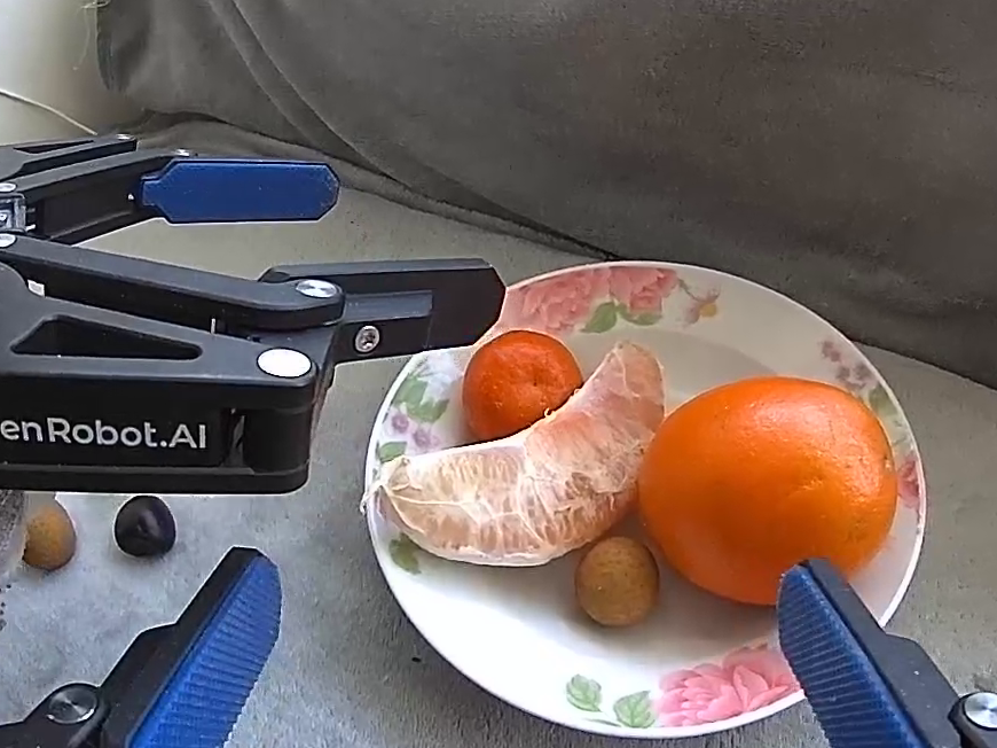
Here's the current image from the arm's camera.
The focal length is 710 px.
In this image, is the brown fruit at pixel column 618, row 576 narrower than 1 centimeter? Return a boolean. False
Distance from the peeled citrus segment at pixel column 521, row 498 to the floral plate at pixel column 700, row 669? 7.0 centimeters.
